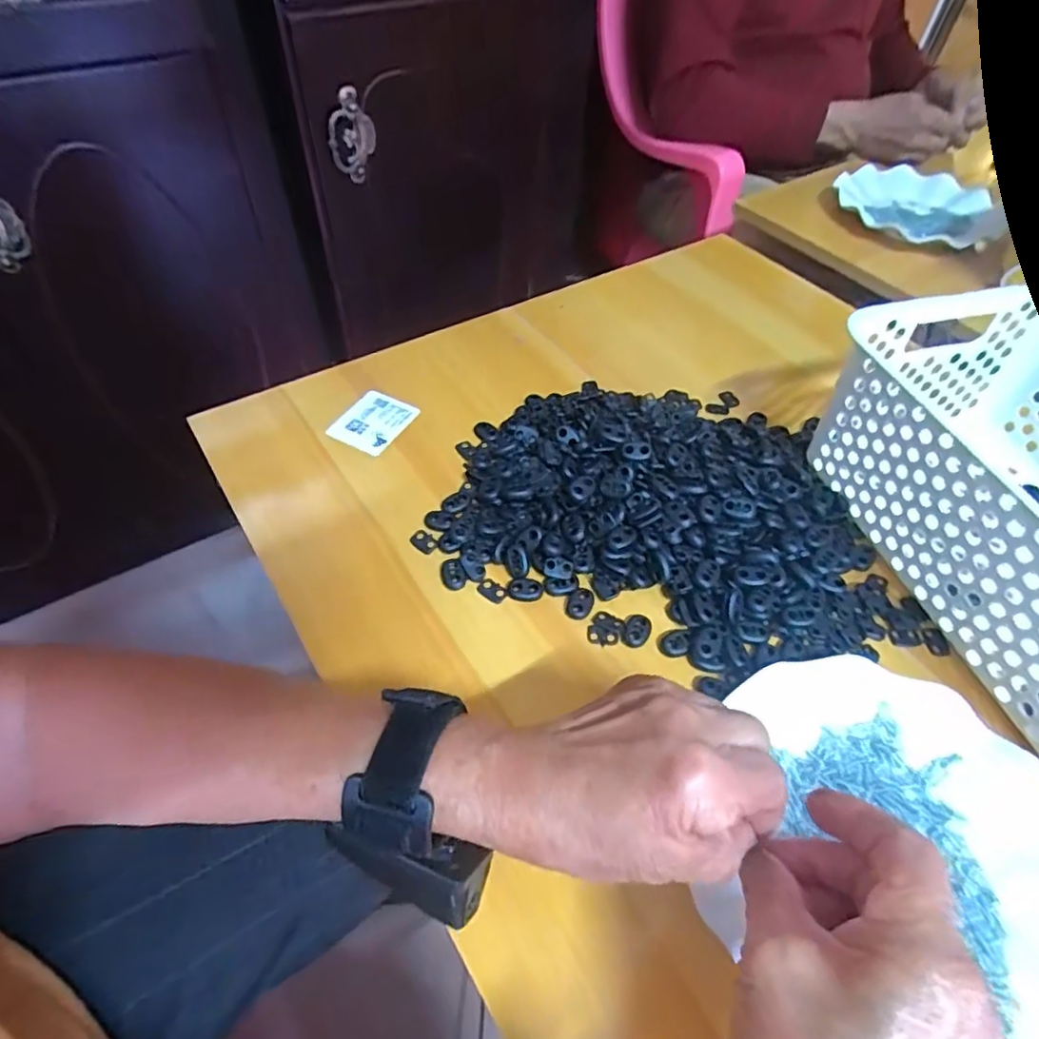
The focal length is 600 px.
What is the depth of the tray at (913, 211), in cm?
70.7
